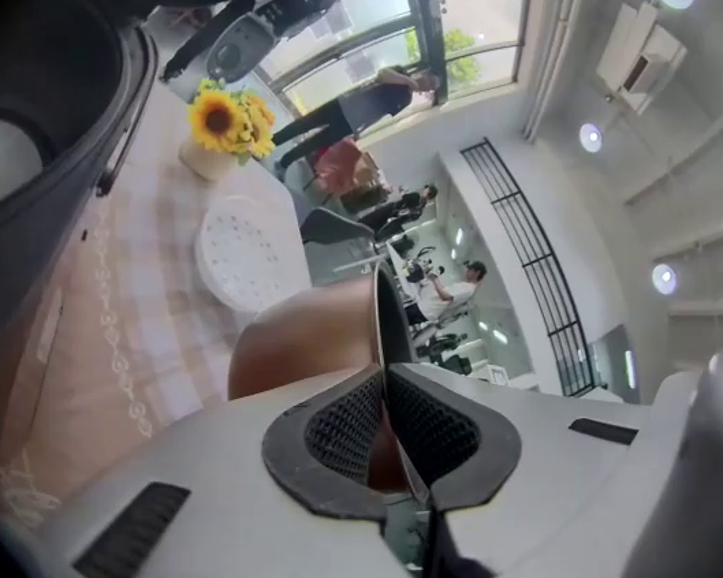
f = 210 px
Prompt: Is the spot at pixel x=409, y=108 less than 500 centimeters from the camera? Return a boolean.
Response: true

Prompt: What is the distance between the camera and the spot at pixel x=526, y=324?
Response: 344 centimeters from the camera.

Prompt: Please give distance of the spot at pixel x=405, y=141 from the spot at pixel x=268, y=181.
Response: Straight line: 416 centimeters.

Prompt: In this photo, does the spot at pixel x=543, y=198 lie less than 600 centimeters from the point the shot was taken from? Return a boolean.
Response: true

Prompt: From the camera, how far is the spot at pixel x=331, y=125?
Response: The spot at pixel x=331, y=125 sits about 149 centimeters away.

